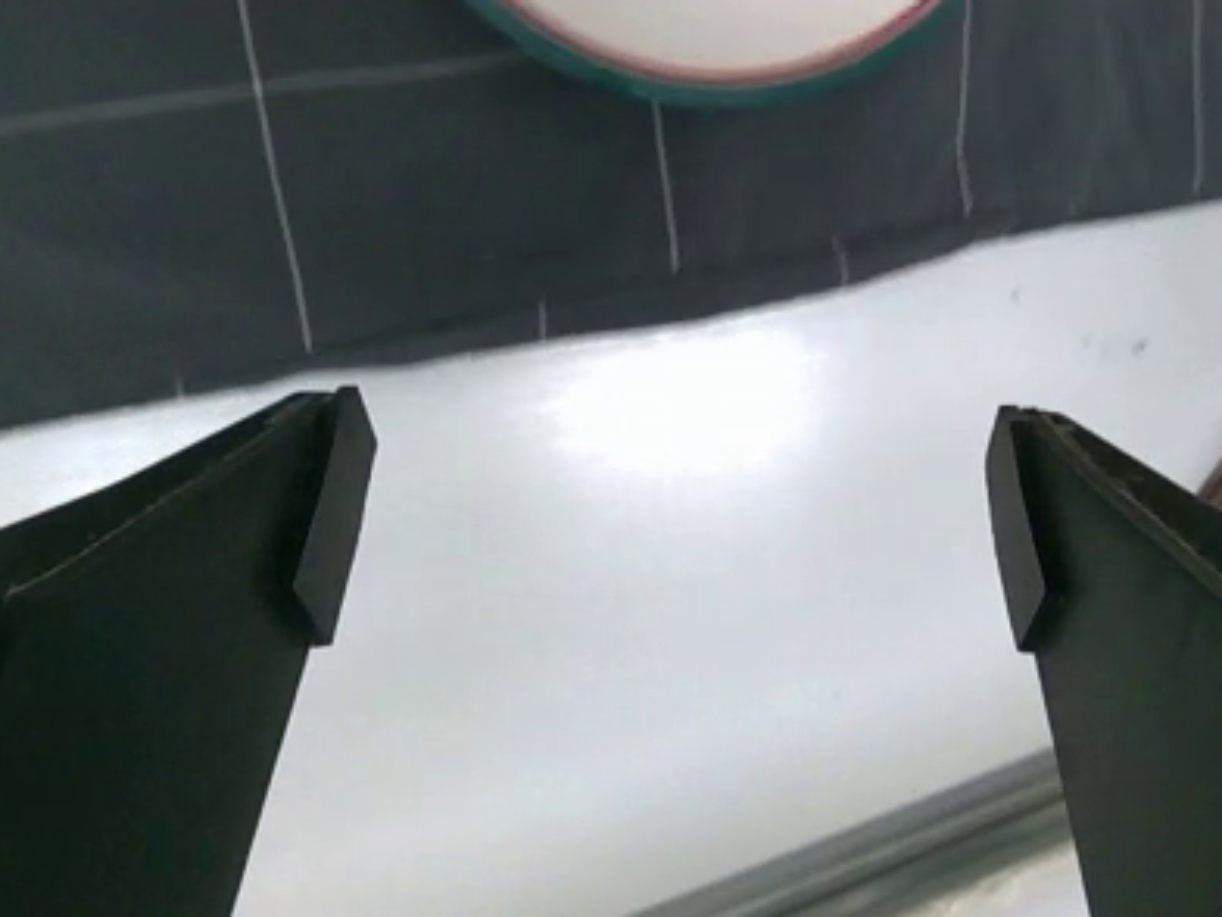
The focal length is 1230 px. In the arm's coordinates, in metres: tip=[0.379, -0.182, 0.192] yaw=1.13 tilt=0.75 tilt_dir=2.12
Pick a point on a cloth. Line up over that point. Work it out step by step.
Cloth: at (23, 188)
Going straight down, the gripper lands at: (380, 187)
Offset right in the image ≈ -0.076 m
Offset up in the image ≈ 0.006 m
Image right, in the arm's axes = (cos(yaw), sin(yaw)) = (cos(1.13), sin(1.13)) = (0.427, 0.904)
Image up, in the arm's axes = (-sin(yaw), cos(yaw)) = (-0.904, 0.427)
Move = offset right * image right + offset up * image up = -0.076 * (0.427, 0.904) + 0.006 * (-0.904, 0.427) = (-0.038, -0.066) m
New position = tip + move = (0.379, -0.182) + (-0.038, -0.066) = (0.341, -0.248) m
Distance to move = sqrt((-0.038)^2 + (-0.066)^2) = 0.076 m
Already lined up (within 0.02 m)? 0.076 >= 0.02, so no
